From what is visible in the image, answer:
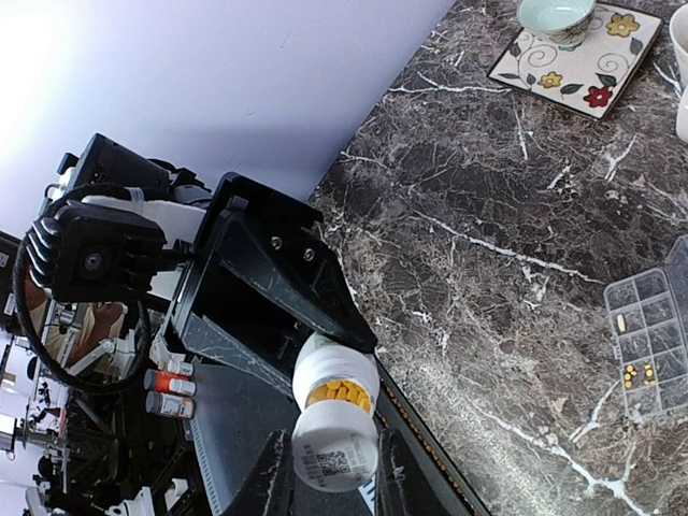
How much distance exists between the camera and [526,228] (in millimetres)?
380

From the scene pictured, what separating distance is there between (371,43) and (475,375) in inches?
25.27

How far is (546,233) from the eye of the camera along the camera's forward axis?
35.9cm

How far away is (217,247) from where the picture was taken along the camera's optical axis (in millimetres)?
159

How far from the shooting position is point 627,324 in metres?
0.26

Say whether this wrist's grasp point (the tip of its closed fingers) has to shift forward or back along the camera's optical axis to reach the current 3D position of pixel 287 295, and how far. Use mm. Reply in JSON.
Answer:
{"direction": "forward", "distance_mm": 47}

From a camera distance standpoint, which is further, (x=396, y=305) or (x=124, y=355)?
(x=124, y=355)

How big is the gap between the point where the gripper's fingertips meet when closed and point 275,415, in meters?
0.52

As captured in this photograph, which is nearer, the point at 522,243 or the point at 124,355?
the point at 522,243

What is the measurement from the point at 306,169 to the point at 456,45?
1.279ft

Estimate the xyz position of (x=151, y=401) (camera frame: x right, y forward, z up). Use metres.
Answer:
(-0.411, 0.716, -0.320)

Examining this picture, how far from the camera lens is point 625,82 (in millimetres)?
306

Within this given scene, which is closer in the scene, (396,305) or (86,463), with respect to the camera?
(396,305)

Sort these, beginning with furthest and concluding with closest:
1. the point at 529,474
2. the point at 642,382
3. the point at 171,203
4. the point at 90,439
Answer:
the point at 90,439 → the point at 529,474 → the point at 642,382 → the point at 171,203

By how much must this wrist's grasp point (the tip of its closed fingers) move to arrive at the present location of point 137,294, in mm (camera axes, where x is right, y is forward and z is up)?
(-82, 43, 37)

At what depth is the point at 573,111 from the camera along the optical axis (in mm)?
353

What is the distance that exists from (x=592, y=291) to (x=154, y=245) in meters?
0.37

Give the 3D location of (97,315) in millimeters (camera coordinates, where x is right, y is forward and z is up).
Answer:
(-823, 1089, -197)

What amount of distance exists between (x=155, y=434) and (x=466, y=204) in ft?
11.13

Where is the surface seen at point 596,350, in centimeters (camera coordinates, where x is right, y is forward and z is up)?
(24.7, 28.0, -8.7)

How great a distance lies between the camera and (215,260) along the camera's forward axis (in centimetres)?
16.2

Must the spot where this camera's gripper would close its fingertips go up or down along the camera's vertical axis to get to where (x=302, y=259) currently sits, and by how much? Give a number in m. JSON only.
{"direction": "up", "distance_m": 0.052}

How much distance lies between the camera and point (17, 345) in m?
2.32

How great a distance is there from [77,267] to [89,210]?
0.071 ft

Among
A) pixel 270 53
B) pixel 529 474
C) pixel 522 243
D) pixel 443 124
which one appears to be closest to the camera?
pixel 529 474

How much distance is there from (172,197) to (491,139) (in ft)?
1.35

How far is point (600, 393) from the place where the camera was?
0.860ft
